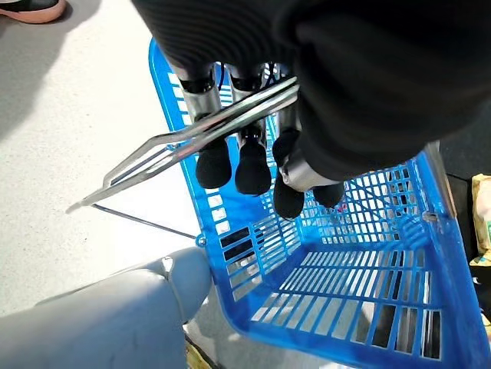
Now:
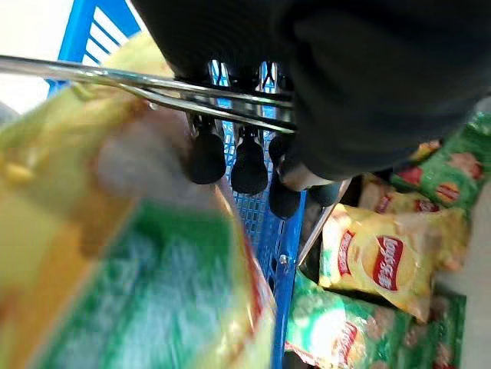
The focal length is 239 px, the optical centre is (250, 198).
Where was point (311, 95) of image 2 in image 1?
on the gripper
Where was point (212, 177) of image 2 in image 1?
moved
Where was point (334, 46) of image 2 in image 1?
on the gripper
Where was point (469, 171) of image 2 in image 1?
out of view
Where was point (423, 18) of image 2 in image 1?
on the gripper
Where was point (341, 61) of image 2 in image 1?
on the gripper
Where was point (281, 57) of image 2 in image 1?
on the gripper
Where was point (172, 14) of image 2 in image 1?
on the gripper
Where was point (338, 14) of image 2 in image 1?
on the gripper
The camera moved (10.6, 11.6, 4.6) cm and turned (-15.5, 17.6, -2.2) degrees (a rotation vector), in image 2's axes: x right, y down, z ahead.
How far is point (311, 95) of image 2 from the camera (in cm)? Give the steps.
Match in image 1: it moves with the camera, so can't triangulate
Estimated depth ≈ 6.0 cm
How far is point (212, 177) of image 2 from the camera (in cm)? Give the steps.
Match in image 1: it moved, so can't triangulate
Estimated depth ≈ 11.6 cm
